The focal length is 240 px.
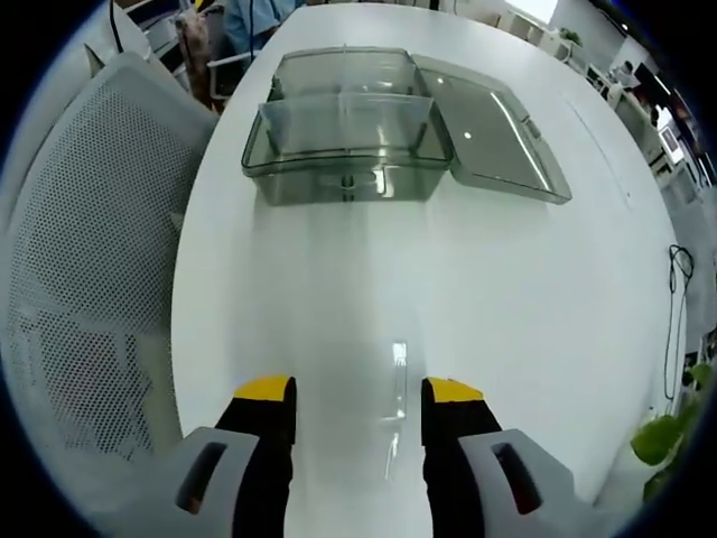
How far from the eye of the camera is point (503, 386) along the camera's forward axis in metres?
0.122

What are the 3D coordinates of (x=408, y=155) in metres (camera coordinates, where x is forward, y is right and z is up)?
(0.160, 0.037, 0.090)

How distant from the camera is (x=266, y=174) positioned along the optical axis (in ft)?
0.352

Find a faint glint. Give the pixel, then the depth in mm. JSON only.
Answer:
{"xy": [398, 382], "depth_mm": 124}

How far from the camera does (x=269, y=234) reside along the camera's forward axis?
14.5 cm

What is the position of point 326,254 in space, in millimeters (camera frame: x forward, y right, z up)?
(142, -20, 11)

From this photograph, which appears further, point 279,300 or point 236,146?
point 236,146

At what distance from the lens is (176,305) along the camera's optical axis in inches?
5.22

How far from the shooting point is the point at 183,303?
0.437 feet

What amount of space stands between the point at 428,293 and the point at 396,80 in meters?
0.205

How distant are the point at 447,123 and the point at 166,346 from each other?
26.6cm

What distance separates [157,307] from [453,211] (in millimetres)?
228

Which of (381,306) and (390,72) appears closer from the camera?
(381,306)

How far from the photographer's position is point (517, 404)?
11.8 centimetres

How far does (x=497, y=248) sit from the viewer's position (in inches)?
5.69

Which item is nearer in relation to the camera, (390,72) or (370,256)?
(370,256)

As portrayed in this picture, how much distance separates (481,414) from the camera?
6.8 cm

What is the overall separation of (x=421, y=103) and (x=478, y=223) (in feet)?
0.295
